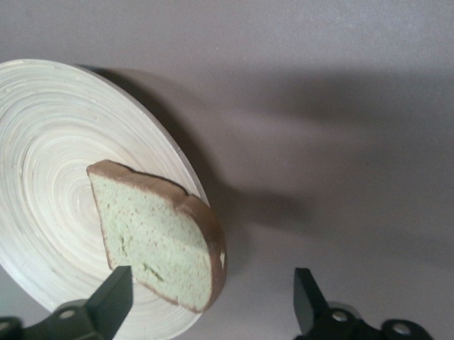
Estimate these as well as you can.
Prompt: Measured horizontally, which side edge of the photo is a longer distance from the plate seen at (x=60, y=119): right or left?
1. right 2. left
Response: 1. right

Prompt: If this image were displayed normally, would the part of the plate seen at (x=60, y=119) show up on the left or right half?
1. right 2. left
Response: 2. left

